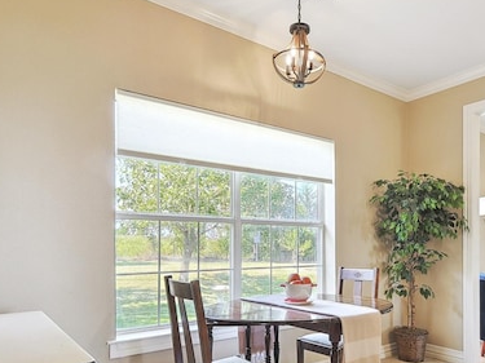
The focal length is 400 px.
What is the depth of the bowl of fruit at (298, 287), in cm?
253.9
